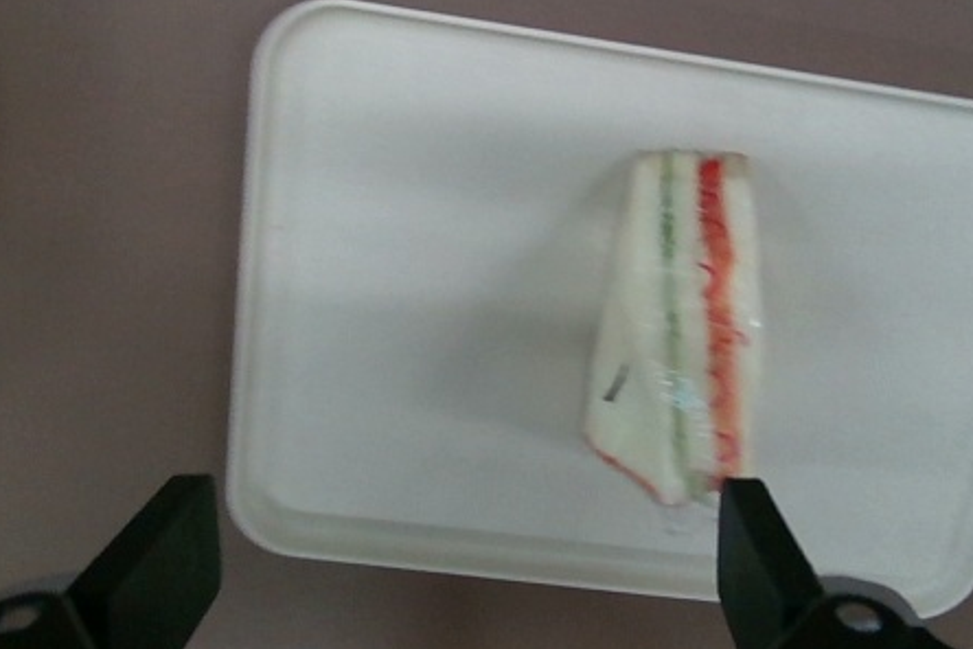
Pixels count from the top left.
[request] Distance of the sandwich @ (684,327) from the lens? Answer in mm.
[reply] roughly 312 mm
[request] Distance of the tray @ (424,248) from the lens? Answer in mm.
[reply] roughly 381 mm
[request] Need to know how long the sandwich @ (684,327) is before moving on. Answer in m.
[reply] roughly 0.142 m
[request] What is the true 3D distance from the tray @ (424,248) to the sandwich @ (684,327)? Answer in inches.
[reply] roughly 5.0 in
